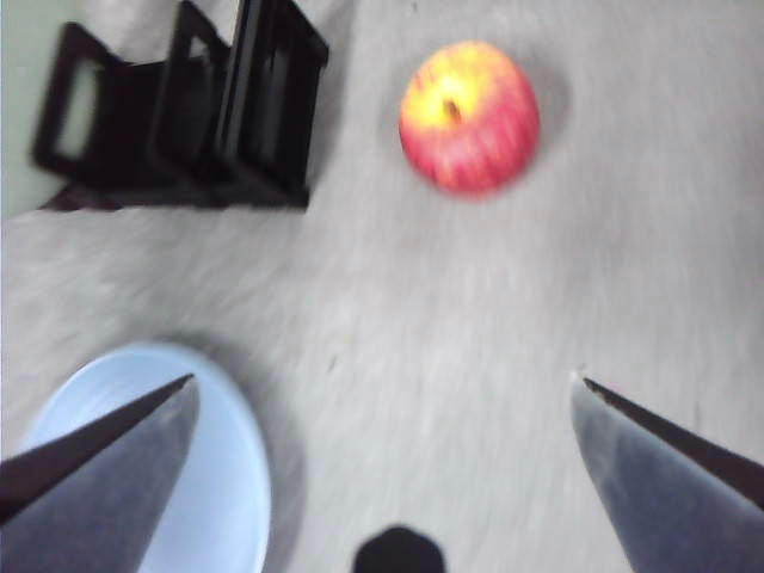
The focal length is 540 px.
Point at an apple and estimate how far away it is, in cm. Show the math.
Location: (468, 125)
Opposite edges: (419, 69), (521, 171)
Apparent size = sqrt((521 - 419)^2 + (171 - 69)^2) = 144 px
Actual size ≈ 7.7 cm
Depth = focal length * actual size / apparent size = 540 * 7.7 / 144 = 28.9 cm
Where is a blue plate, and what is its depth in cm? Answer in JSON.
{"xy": [213, 525], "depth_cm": 33.9}
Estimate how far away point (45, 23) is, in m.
0.354
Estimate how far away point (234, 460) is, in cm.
33.8
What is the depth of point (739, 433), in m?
0.259
